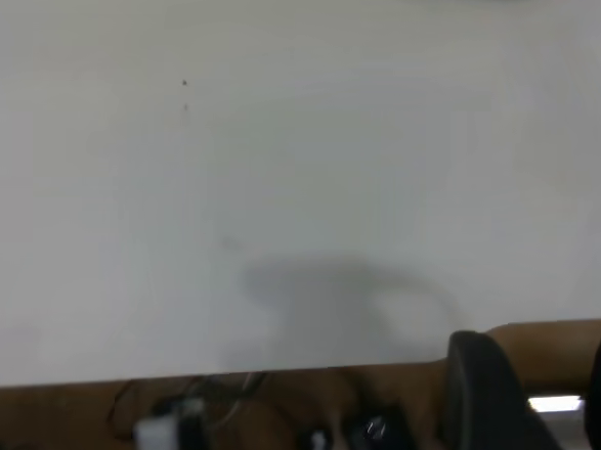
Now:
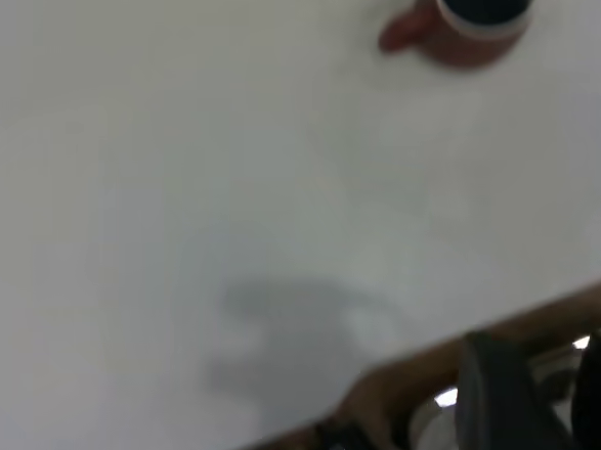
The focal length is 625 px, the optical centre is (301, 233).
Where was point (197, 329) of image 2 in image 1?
[325, 214]
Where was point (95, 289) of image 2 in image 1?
[231, 138]
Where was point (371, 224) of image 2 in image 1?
[559, 157]
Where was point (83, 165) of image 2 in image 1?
[259, 0]
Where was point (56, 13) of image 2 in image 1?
out of view
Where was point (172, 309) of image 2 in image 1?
[305, 184]
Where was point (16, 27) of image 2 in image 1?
out of view
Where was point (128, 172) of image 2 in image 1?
[304, 22]
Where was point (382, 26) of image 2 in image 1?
out of view
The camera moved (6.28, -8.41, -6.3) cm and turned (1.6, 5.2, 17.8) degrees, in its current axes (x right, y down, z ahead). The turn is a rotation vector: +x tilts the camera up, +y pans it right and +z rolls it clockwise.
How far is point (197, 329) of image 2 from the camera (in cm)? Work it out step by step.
In image 1: (325, 214)
Lens distortion: small
Corrected for the turn = (325, 214) rotated by (-1.6, -5.2, -17.8) degrees = (265, 234)
Disparity in y = 234 − 329 = -95 px
Pixels from centre = 234 − 233 = 1 px
Depth = (focal length × move down − pixels from centre × move ahead) / disparity = (625 × (-8.41) − 1 × (-6.3)) / (-95) = (-5256.25 − (-6.3)) / (-95) = -5249.95 / (-95) = 55.3 cm
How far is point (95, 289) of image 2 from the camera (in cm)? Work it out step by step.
In image 1: (231, 138)
Lens distortion: small
Corrected for the turn = (231, 138) rotated by (-1.6, -5.2, -17.8) degrees = (151, 189)
Disparity in y = 189 − 289 = -100 px
Pixels from centre = 189 − 233 = -44 px
Depth = (focal length × move down − pixels from centre × move ahead) / disparity = (625 × (-8.41) − (-44) × (-6.3)) / (-100) = (-5256.25 − 277.2) / (-100) = -5533.45 / (-100) = 55.3 cm
